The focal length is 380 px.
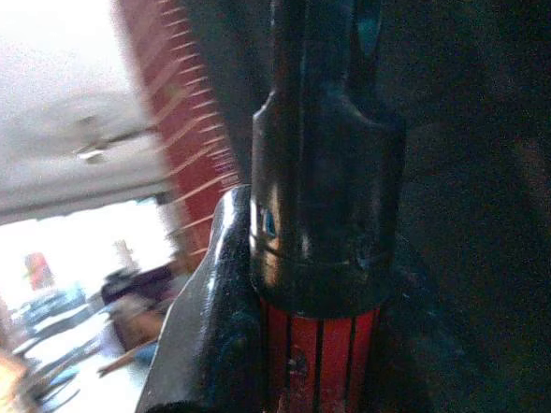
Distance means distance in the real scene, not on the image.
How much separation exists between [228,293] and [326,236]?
0.060 ft

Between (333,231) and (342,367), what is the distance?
0.077ft

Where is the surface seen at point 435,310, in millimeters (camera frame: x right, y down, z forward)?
(25, 16, 59)

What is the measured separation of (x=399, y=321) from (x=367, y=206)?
19 mm

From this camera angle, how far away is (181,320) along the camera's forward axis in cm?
5.9

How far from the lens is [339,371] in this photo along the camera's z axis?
0.201ft

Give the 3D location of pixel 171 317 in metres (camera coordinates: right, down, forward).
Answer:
(-0.017, 0.018, 0.061)

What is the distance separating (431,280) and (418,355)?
0.015 metres

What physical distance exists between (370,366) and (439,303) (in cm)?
1.5

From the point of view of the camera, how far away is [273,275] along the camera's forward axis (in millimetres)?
60

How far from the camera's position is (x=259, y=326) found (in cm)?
6.1

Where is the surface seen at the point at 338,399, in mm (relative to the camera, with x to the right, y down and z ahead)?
(11, 33, 64)

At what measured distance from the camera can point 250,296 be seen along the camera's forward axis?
0.062m

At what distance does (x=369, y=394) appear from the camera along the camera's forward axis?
0.062 m

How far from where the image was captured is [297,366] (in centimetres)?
6.3

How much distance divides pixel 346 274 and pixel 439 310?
0.017 metres

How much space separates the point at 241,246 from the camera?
6.9cm

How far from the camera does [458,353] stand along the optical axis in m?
0.054
